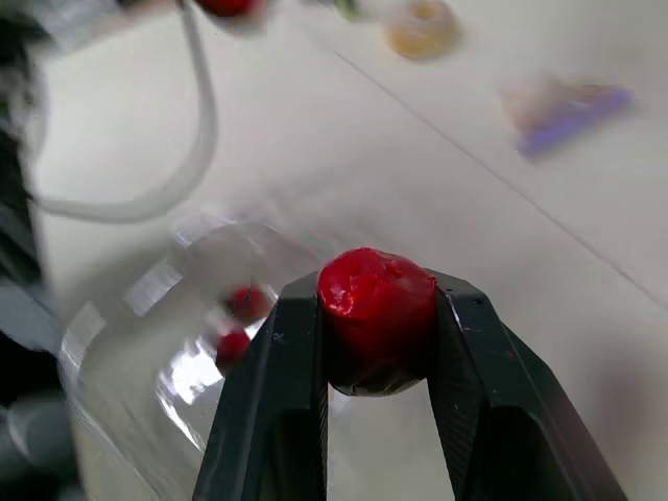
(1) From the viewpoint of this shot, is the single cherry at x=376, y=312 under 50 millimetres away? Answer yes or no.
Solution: no
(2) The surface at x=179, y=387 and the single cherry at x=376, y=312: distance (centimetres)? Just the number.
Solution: 26.4
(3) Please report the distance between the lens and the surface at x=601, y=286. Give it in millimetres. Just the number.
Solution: 288
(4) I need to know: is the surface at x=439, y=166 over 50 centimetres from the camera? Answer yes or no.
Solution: no
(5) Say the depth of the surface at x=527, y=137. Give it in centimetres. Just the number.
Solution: 38.0
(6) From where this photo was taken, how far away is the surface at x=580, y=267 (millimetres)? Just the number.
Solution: 299
